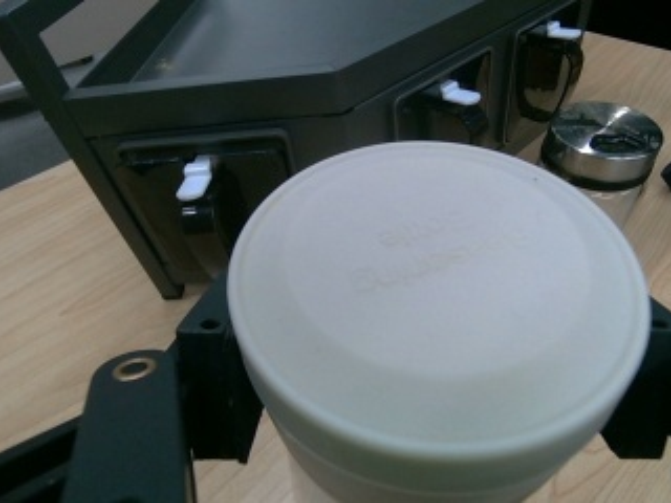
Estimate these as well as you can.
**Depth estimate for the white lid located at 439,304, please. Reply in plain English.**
The depth is 6.6 cm.

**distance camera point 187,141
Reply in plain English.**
The depth is 22.7 cm.

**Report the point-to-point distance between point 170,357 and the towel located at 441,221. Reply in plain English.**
I can't see the towel here.

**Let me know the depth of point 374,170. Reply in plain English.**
8.7 cm.

